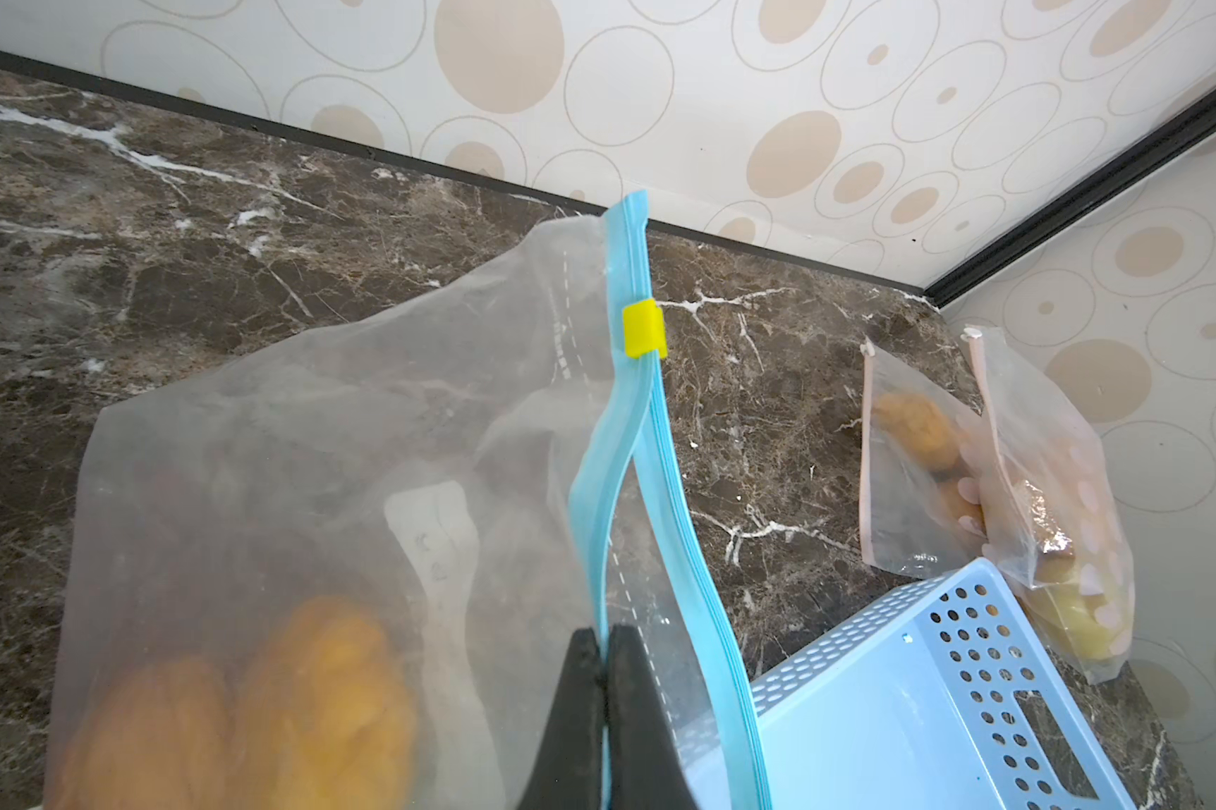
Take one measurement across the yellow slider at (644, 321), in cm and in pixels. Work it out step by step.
True size ≈ 1.3 cm
Edges: (643, 300), (646, 354)
Size in pixels = sqrt((646 - 643)^2 + (354 - 300)^2) = 54 px
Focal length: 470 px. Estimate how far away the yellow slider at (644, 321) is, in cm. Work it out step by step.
Depth = focal length * true size / size in pixels = 470 * 1.3 / 54 = 11.3 cm
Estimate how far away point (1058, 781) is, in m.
0.354
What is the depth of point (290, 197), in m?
0.358
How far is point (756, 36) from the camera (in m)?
0.421
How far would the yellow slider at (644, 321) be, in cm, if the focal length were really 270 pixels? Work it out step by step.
Depth = focal length * true size / size in pixels = 270 * 1.3 / 54 = 6.5 cm
